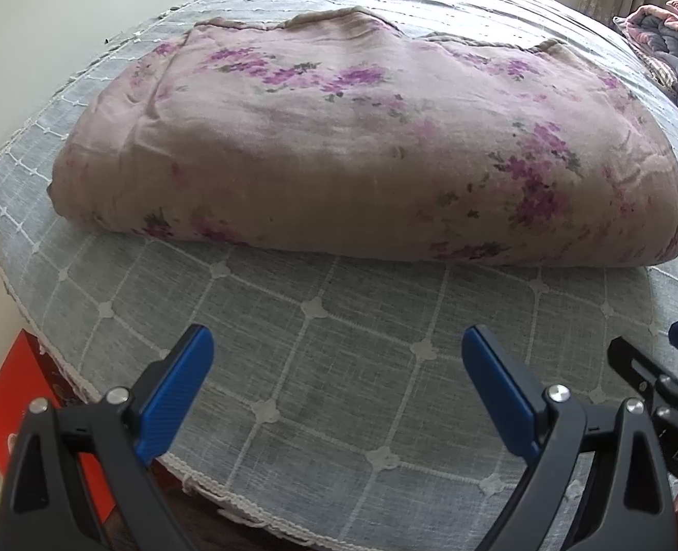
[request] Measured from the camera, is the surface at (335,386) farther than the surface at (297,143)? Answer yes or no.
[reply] yes
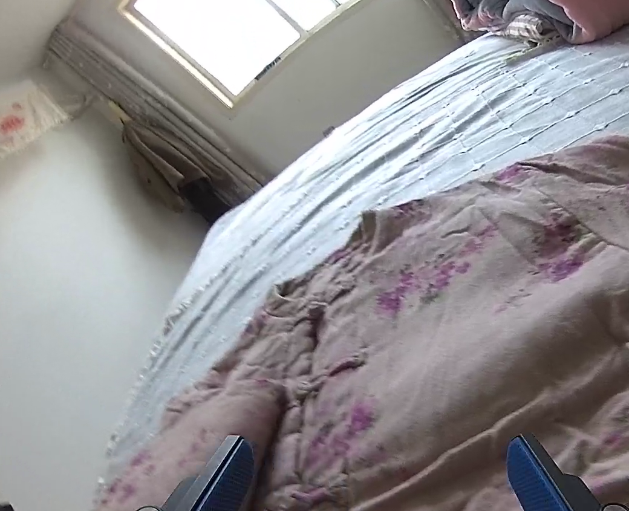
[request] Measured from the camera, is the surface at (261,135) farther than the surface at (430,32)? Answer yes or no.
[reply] yes
